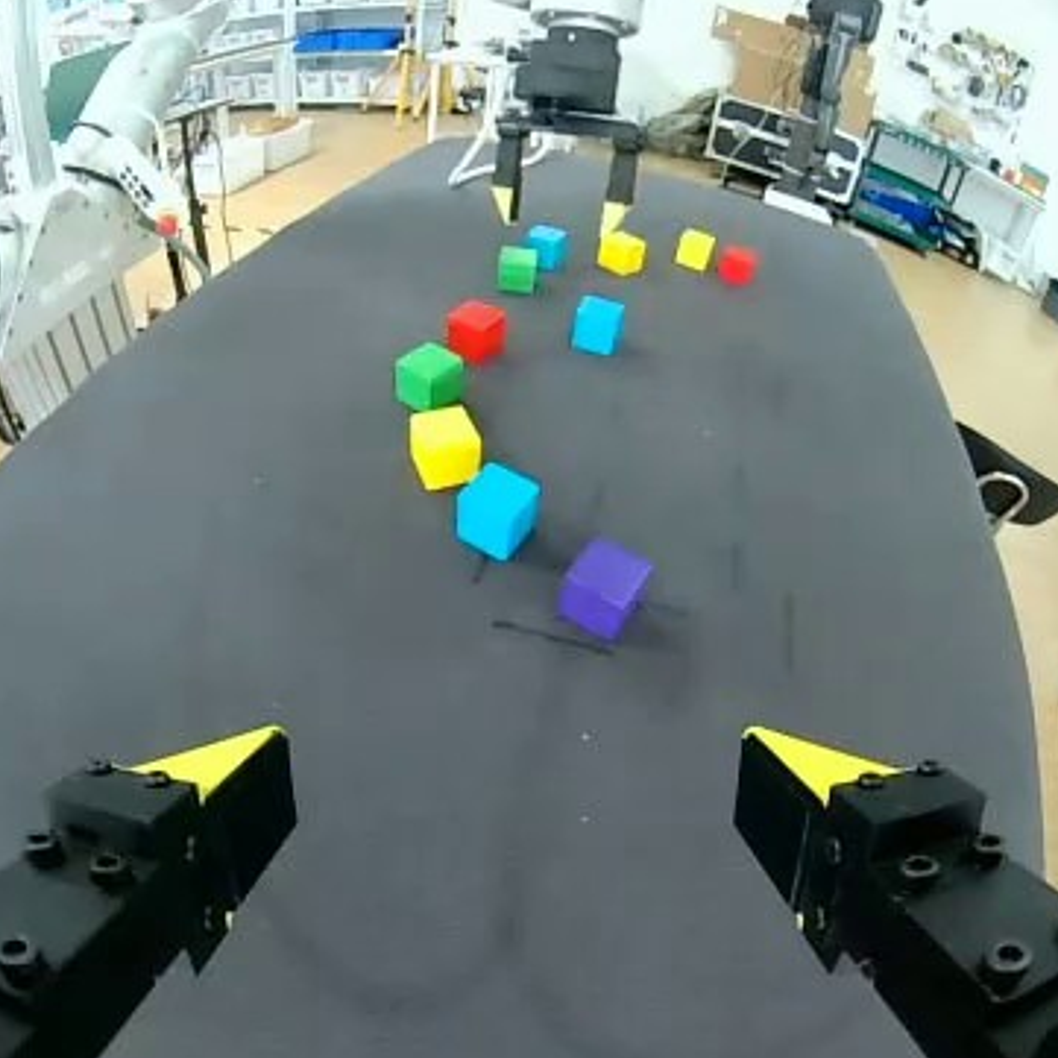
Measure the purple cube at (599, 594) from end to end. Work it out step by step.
Physical size ≈ 3.8 cm
Endpoints: (584, 625), (622, 549)
Size in pixels = √((622 − 584)² + (625 − 549)²) = 85 px
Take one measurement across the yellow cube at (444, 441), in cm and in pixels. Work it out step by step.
Physical size ≈ 4.0 cm
Endpoints: (439, 411), (452, 483)
Size in pixels = √((452 − 439)² + (483 − 411)²) = 73 px
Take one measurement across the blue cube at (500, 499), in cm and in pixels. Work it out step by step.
Physical size ≈ 4.2 cm
Endpoints: (476, 549), (514, 473)
Size in pixels = √((514 − 476)² + (549 − 473)²) = 85 px
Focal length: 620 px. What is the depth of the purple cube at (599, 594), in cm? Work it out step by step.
Depth = focal length × physical size ÷ size in pixels = 620 × 3.8 ÷ 85 = 27.7 cm
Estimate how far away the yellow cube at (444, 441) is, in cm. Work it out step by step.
Depth = focal length × physical size ÷ size in pixels = 620 × 4.0 ÷ 73 = 34.0 cm
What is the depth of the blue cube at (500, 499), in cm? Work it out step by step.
Depth = focal length × physical size ÷ size in pixels = 620 × 4.2 ÷ 85 = 30.6 cm
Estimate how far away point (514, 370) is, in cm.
41.6
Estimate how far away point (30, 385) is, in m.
0.589
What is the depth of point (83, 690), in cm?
22.9
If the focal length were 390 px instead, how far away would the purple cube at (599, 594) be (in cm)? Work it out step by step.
Depth = focal length × physical size ÷ size in pixels = 390 × 3.8 ÷ 85 = 17.4 cm
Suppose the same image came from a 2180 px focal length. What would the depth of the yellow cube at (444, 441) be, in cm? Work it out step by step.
Depth = focal length × physical size ÷ size in pixels = 2180 × 4.0 ÷ 73 = 119.5 cm
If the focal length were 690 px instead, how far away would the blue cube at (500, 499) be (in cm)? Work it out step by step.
Depth = focal length × physical size ÷ size in pixels = 690 × 4.2 ÷ 85 = 34.1 cm
